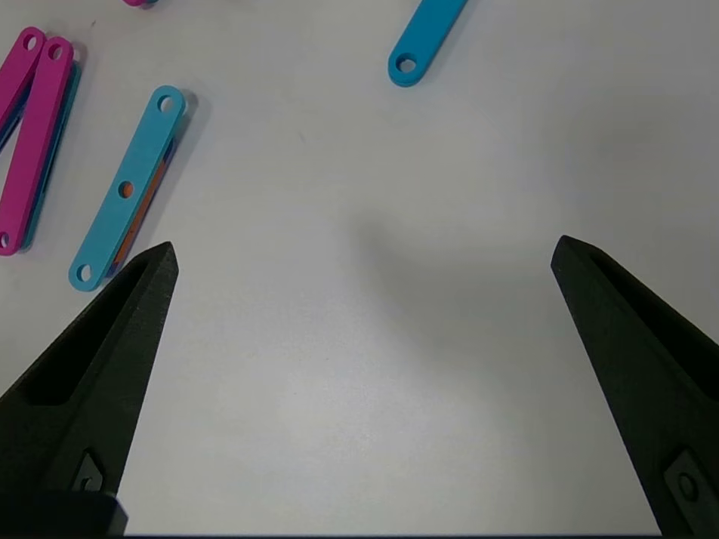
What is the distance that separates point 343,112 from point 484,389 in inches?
5.86

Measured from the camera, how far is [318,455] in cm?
23.3

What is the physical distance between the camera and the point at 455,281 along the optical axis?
0.753 feet

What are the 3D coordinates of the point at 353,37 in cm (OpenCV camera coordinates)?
(-0.4, -11.7, 25.0)

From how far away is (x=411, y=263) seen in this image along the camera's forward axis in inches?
9.21

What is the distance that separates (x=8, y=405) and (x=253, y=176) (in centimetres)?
19.6

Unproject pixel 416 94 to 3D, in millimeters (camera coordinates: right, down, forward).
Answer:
(27, -85, 241)

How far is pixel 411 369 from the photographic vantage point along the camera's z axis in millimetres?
229

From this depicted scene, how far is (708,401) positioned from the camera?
0.253ft

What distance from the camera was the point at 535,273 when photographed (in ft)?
0.73

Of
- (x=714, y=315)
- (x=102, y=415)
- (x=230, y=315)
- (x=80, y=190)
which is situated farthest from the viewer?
(x=80, y=190)

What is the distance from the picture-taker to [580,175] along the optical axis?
0.22 metres

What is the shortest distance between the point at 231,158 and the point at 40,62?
5.17 inches

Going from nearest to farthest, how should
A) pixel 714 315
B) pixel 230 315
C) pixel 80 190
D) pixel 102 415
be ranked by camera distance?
pixel 102 415 < pixel 714 315 < pixel 230 315 < pixel 80 190

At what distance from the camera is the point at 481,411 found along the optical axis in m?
0.22

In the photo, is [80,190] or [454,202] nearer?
[454,202]

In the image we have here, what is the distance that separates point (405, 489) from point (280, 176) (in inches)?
6.40

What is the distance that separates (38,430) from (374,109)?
21.2cm

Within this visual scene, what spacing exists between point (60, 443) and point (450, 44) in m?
0.24

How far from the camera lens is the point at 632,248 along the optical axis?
218mm

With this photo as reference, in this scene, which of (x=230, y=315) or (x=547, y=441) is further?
(x=230, y=315)

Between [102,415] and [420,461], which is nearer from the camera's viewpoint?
[102,415]

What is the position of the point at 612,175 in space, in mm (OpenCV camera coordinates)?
(110, -41, 222)
